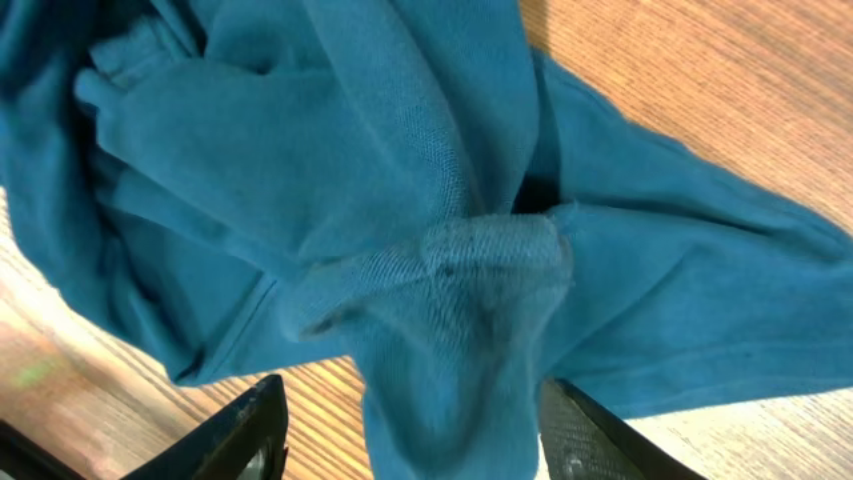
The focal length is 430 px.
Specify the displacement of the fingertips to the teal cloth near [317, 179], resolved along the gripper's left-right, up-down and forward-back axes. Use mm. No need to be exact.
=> Left: 47 millimeters; up: 16 millimeters; forward: 112 millimeters
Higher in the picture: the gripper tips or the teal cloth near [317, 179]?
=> The teal cloth near [317, 179]
